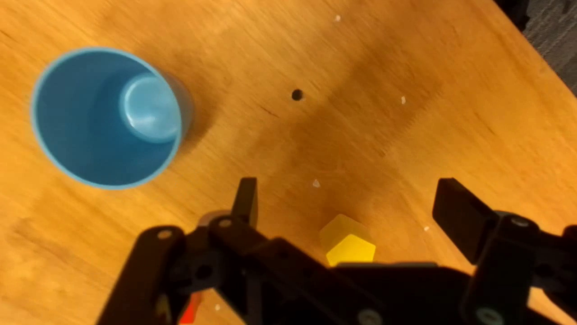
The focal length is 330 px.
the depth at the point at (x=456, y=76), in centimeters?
The depth of the point at (x=456, y=76) is 27.5 centimeters.

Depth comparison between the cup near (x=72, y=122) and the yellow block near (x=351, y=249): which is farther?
In this photo, of the cup near (x=72, y=122) and the yellow block near (x=351, y=249), the more distant one is the yellow block.

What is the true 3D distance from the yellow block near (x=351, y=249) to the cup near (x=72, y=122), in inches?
The straight-line distance between the yellow block near (x=351, y=249) and the cup near (x=72, y=122) is 8.6 inches.

